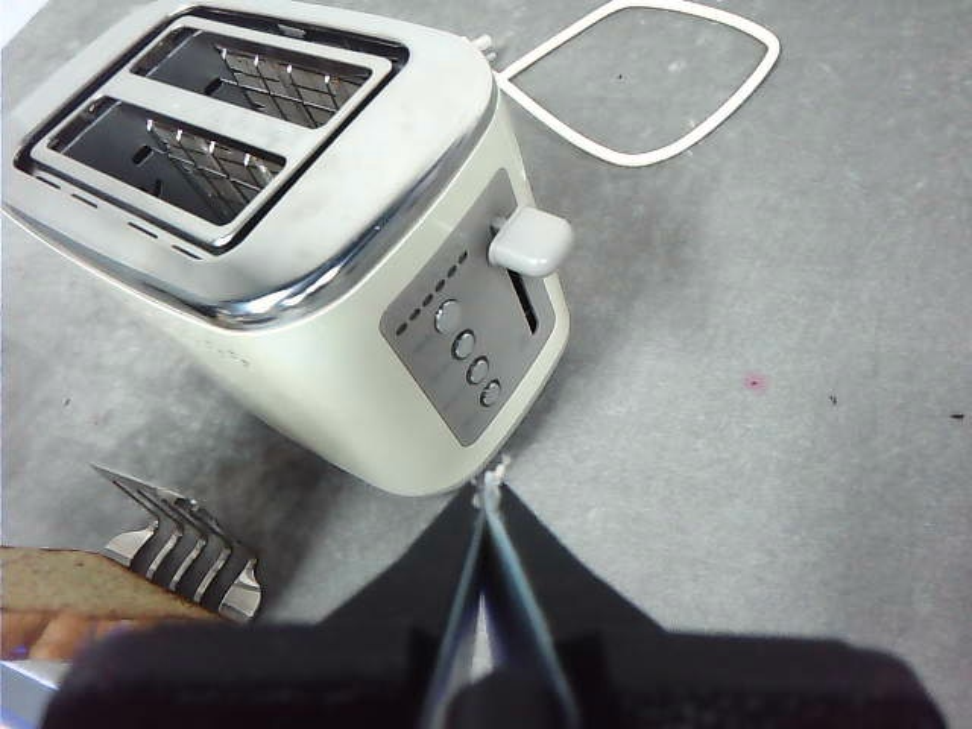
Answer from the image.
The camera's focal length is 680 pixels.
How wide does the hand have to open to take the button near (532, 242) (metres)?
0.029 metres.
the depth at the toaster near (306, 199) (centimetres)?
24.0 centimetres.
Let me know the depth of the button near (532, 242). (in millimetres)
262 millimetres.
